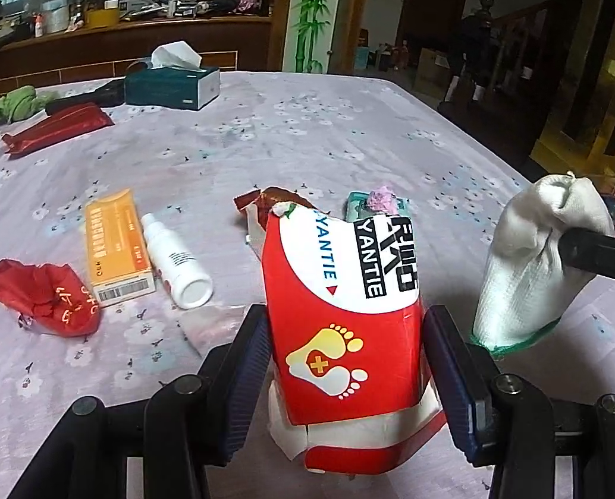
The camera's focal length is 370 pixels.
Input: Pick the farther one: the crumpled red-and-white cardboard packet located at (347, 310) or the spot at (332, 14).
Output: the spot at (332, 14)
Input: Range to the spot at (141, 72)?
Output: roughly 51.1 centimeters
Input: What's the camera depth reading for the spot at (507, 157)?
Output: roughly 227.6 centimeters
Input: What is the distance between the camera and the spot at (224, 97)?
Output: roughly 57.5 centimeters
Input: What's the depth to the spot at (494, 147)?
Output: roughly 242.7 centimeters
Input: Find the distance between the spot at (504, 280) and the camera.
Output: roughly 16.4 centimeters
Input: In the actual world, the crumpled red-and-white cardboard packet located at (347, 310) is how far from the spot at (507, 157)?
Output: roughly 267.2 centimeters
